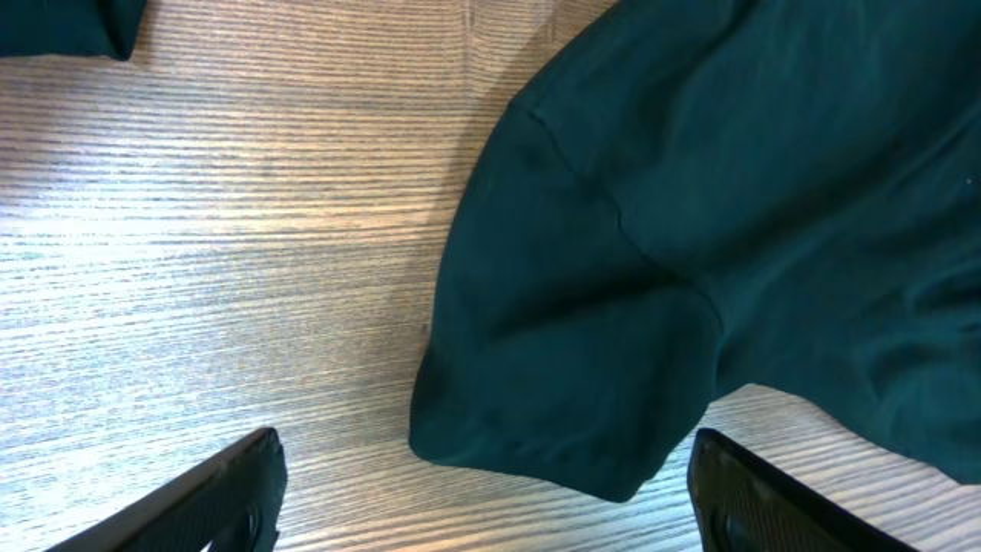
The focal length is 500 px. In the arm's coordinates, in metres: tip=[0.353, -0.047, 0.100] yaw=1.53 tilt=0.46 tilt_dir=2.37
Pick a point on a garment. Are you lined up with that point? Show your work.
Garment: at (713, 239)
Going straight down, the gripper lands at: (399, 327)
Gap right in the image ≈ 0.156 m
Gap up in the image ≈ 0.034 m
Image right, in the arm's axes = (cos(yaw), sin(yaw)) = (cos(1.53), sin(1.53)) = (0.041, 0.999)
Image up, in the arm's axes = (-sin(yaw), cos(yaw)) = (-0.999, 0.041)
Move = gap right × image right + gap up × image up = 0.156 × (0.041, 0.999) + 0.034 × (-0.999, 0.041) = (-0.028, 0.157) m
Target = tip + move = (0.353, -0.047) + (-0.028, 0.157) = (0.325, 0.110) m
Length of the move = √((-0.028)² + 0.157²) = 0.159 m
Lined up (within 0.02 m)? 0.159 ≥ 0.02, so no
